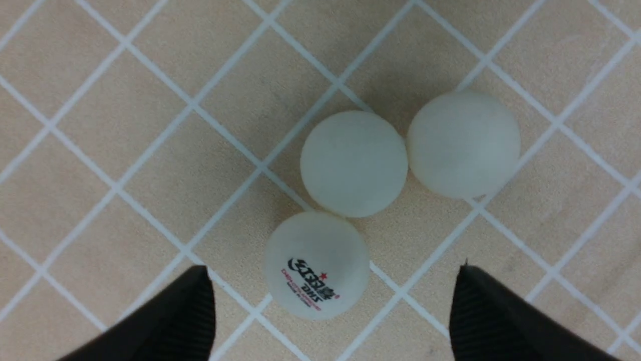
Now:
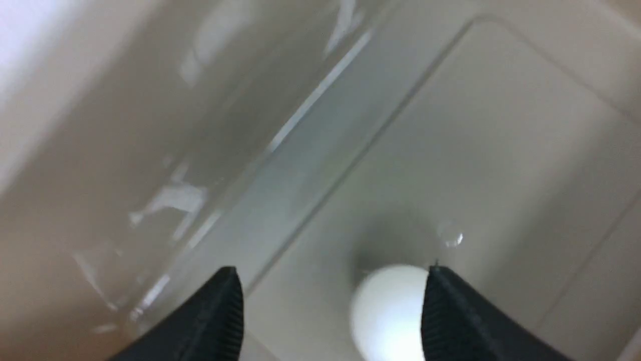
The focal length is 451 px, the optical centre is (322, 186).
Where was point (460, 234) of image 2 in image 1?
out of view
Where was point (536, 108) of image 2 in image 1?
out of view
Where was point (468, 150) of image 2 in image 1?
out of view
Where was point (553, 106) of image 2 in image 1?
out of view
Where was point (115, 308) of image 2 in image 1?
out of view
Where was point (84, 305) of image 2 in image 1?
out of view
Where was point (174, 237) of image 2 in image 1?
out of view
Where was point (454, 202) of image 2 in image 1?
out of view
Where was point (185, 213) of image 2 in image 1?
out of view
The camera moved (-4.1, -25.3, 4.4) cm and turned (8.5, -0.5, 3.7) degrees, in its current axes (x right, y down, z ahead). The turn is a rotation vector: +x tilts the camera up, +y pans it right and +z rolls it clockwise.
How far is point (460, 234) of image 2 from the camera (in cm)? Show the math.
Match in image 1: out of view, so can't triangulate
Depth ≈ 18.1 cm
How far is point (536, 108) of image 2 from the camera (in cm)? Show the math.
Match in image 1: out of view, so can't triangulate
Depth ≈ 18.8 cm
